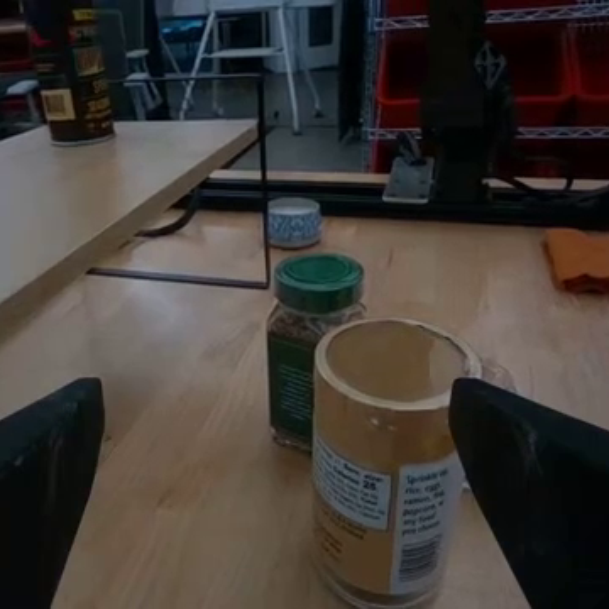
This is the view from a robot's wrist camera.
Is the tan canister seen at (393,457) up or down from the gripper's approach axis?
Down.

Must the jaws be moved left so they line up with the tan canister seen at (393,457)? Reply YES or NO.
NO.

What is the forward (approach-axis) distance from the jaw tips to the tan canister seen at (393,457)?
0.062 meters.

